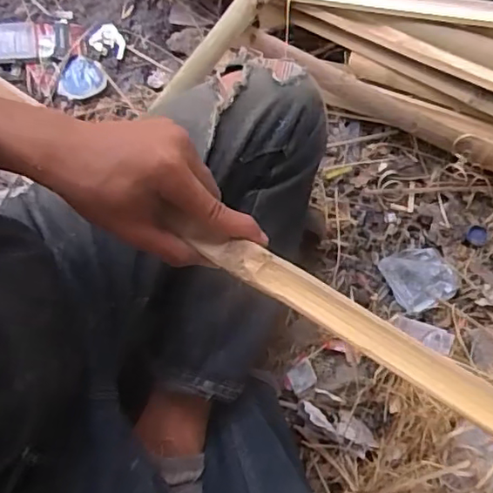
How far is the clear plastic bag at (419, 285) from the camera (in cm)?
79.3
